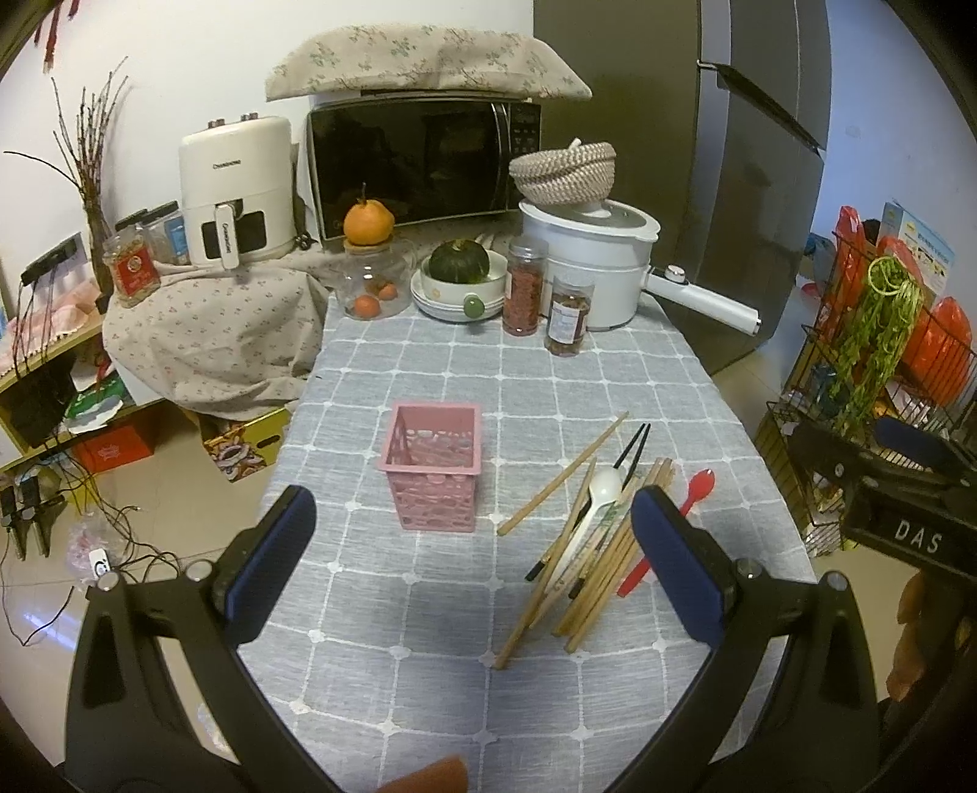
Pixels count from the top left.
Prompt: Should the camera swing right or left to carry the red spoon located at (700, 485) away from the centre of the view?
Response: Left.

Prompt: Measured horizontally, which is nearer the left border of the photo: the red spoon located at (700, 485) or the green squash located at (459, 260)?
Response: The green squash.

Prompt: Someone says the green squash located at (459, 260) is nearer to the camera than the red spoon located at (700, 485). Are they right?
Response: No.

